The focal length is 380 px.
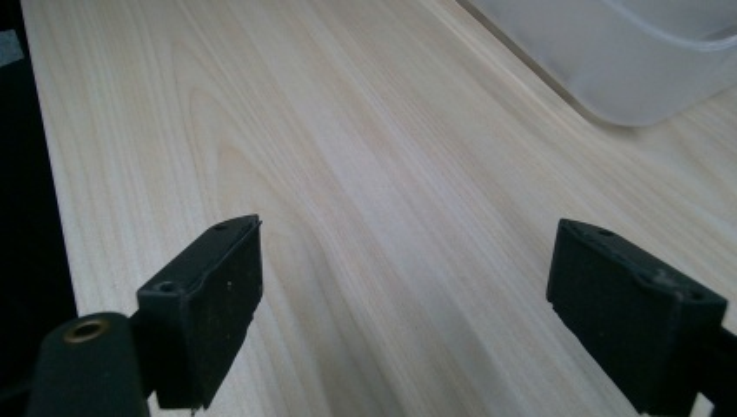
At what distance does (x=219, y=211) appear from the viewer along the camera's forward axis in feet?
0.502

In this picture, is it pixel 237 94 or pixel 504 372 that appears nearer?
pixel 504 372

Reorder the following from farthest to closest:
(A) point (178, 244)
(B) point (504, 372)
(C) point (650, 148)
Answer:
(C) point (650, 148)
(A) point (178, 244)
(B) point (504, 372)

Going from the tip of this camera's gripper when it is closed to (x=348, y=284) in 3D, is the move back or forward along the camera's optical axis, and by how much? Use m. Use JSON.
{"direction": "forward", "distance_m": 0.025}

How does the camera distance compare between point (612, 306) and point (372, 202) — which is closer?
point (612, 306)

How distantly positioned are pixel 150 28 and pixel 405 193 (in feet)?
0.577

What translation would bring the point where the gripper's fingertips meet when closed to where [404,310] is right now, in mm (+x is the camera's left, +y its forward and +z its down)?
(-4, 21, 29)

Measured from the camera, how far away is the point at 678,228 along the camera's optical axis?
149 mm

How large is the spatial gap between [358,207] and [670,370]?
11.0 centimetres

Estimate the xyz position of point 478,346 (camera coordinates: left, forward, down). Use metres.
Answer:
(-0.037, 0.127, 0.047)

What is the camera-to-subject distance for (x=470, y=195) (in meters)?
0.156

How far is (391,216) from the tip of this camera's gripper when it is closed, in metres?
0.039

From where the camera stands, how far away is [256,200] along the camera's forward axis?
0.510 feet

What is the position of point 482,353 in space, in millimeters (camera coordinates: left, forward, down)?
(-38, 126, 49)

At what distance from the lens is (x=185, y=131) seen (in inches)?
6.85

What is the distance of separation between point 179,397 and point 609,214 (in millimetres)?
160

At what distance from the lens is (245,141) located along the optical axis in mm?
171

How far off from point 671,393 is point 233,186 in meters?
0.149

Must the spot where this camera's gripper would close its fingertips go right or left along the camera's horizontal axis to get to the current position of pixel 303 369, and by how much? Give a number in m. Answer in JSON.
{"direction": "left", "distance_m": 0.030}

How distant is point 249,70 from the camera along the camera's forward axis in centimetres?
19.3

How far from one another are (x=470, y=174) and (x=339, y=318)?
81 millimetres

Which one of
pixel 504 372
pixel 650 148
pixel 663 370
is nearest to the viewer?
pixel 663 370

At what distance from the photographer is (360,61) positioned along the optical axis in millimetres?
196

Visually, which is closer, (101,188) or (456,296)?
(456,296)

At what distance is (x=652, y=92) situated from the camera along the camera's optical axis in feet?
0.499

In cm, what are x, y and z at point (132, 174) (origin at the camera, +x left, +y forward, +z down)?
(10.1, 16.2, -1.5)

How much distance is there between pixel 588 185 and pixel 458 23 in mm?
115
